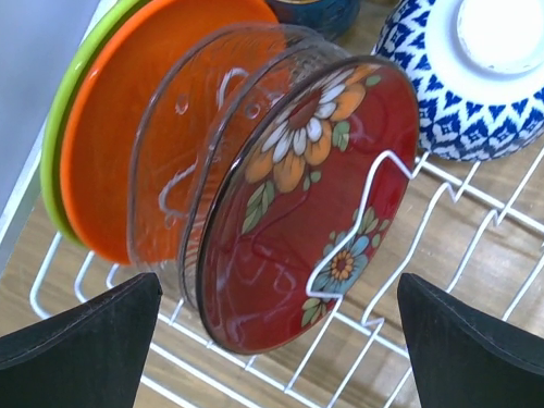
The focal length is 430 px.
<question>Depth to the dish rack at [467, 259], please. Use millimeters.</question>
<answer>In this image, the depth of the dish rack at [467, 259] is roughly 276 millimeters.</answer>
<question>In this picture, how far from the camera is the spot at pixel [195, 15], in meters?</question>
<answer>The spot at pixel [195, 15] has a depth from the camera of 0.184 meters.</answer>
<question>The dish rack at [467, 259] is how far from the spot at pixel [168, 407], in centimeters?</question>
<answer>The spot at pixel [168, 407] and the dish rack at [467, 259] are 23.8 centimeters apart.</answer>
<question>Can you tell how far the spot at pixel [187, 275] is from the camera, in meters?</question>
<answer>In this image, the depth of the spot at pixel [187, 275] is roughly 0.167 meters.</answer>
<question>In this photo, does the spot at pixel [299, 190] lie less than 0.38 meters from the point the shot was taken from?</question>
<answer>Yes.</answer>
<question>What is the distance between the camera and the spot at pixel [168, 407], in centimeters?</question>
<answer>The distance between the lens and the spot at pixel [168, 407] is 30.8 centimeters.</answer>
